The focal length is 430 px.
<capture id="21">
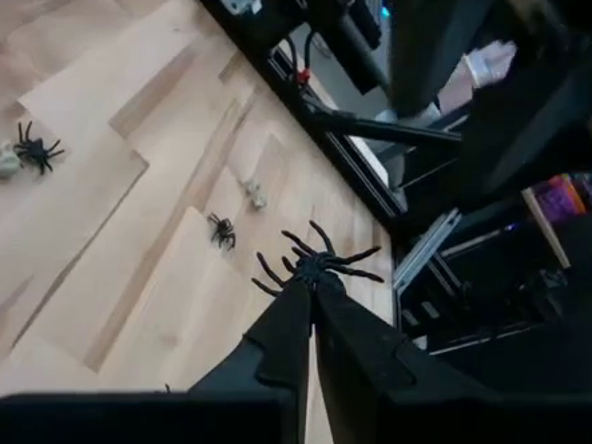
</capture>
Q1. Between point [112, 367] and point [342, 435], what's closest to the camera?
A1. point [342, 435]

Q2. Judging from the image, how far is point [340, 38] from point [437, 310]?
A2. 54.2 cm

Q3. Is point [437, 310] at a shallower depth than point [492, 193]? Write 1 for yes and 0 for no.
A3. 0

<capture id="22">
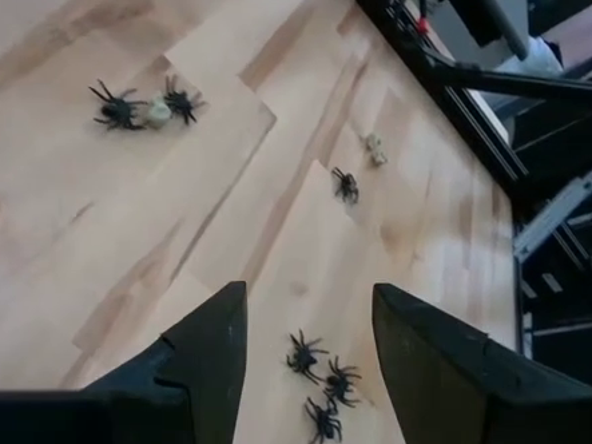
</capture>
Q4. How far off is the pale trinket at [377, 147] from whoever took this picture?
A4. 42.3 cm

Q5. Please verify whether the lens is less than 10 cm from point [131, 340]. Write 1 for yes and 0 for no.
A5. 0

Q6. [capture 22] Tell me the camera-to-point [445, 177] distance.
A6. 51.4 cm

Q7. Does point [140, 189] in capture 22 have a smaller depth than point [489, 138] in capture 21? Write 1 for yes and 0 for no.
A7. 0

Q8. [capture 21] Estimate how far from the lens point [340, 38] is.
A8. 84.4 cm

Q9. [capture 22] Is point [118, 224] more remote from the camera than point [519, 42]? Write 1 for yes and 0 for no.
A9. 0

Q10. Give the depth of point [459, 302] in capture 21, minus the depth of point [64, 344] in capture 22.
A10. 60.2 cm

